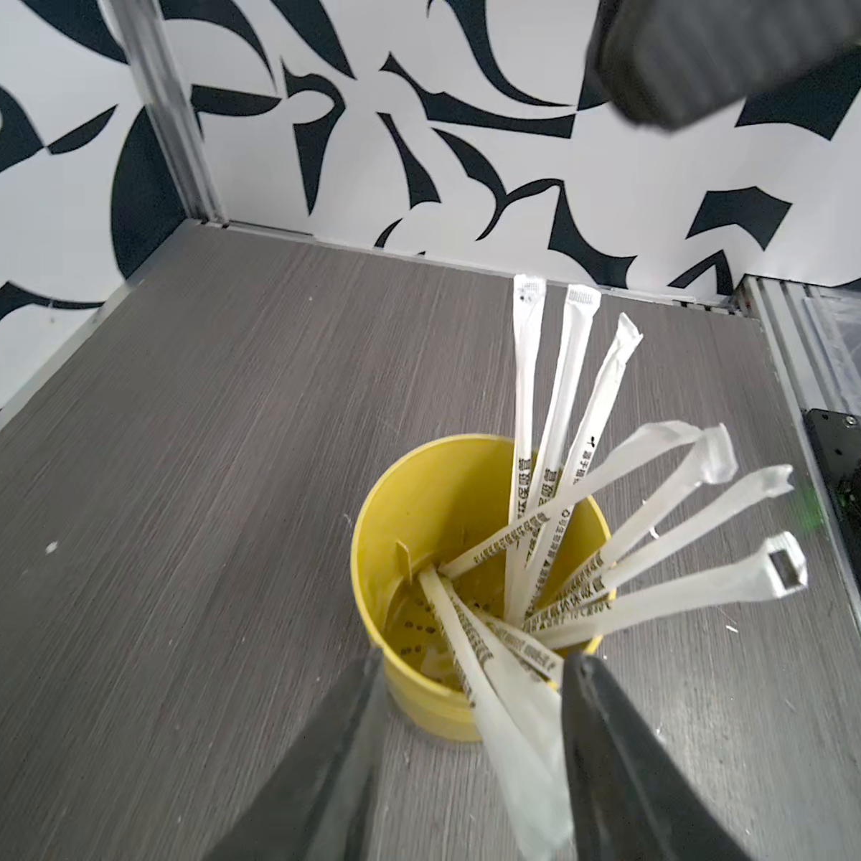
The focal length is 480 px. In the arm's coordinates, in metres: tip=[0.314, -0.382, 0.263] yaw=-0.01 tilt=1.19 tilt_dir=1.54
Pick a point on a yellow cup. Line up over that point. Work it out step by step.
Yellow cup: at (435, 504)
Going straight down, the gripper lands at: (450, 805)
Offset right in the picture ~ -0.012 m
Offset up in the picture ~ 0.119 m
Picture right, in the arm's axes = (cos(yaw), sin(yaw)) = (cos(-0.01), sin(-0.01)) = (1.000, -0.010)
Picture up, in the arm's axes = (-sin(yaw), cos(yaw)) = (0.010, 1.000)
Move = offset right * picture right + offset up * picture up = -0.012 * (1.000, -0.010) + 0.119 * (0.010, 1.000) = (-0.011, 0.119) m
New position = tip + move = (0.314, -0.382) + (-0.011, 0.119) = (0.303, -0.263) m
Distance to move = sqrt((-0.011)**2 + 0.119**2) = 0.120 m
Already lined up (within 0.02 m)? 0.120 >= 0.02, so no
